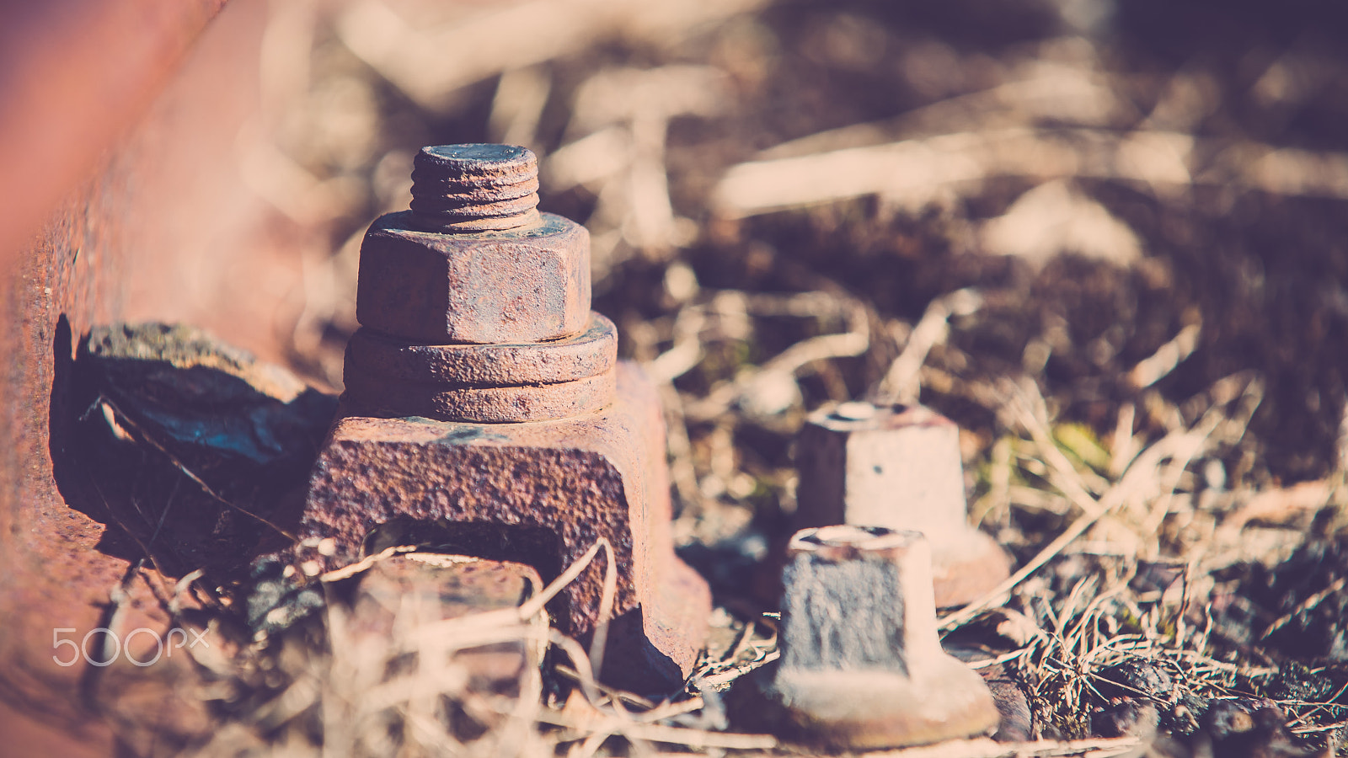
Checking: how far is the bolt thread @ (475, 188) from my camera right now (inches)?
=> The bolt thread @ (475, 188) sits about 10.5 inches away.
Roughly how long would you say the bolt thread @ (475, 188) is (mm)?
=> It comes to about 22 millimetres.
